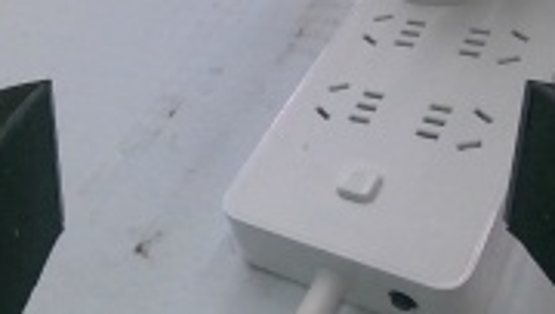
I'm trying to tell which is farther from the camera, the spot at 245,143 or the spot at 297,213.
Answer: the spot at 245,143
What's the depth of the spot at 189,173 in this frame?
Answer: 0.287m
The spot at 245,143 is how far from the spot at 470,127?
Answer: 0.101m
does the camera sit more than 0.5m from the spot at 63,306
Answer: no
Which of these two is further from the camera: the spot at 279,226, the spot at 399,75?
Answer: the spot at 399,75
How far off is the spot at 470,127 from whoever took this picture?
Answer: 0.229m
